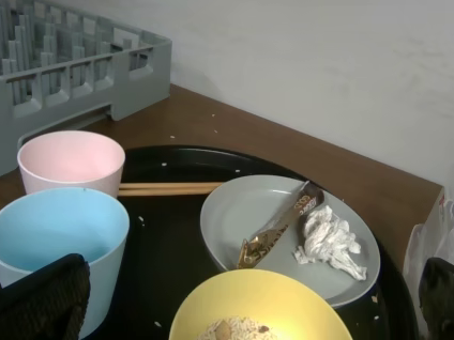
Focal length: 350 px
The bowl at pixel (256, 303) is the destination. Which way should the blue cup at pixel (58, 238) be pushed: left or right?
right
If the blue cup at pixel (58, 238) were slid to the bowl at pixel (256, 303), which way would it move in the image, down or up?
down
